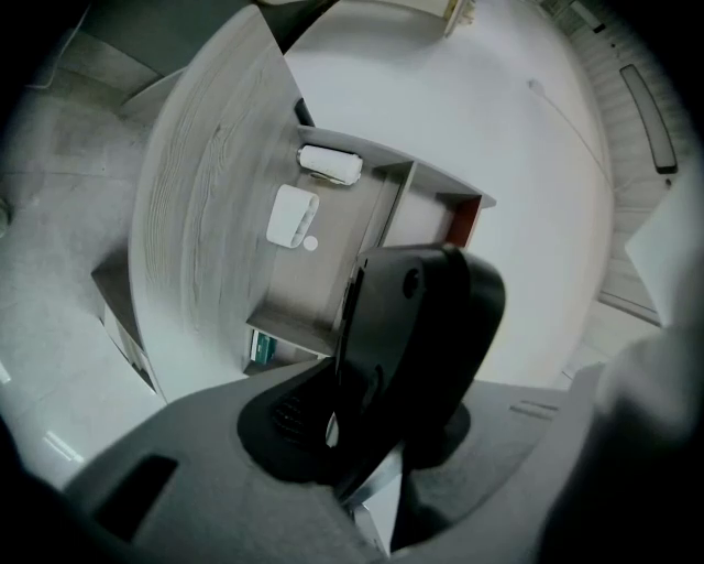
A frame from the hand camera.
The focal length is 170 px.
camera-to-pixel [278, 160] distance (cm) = 35
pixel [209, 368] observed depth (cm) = 33
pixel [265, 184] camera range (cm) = 35
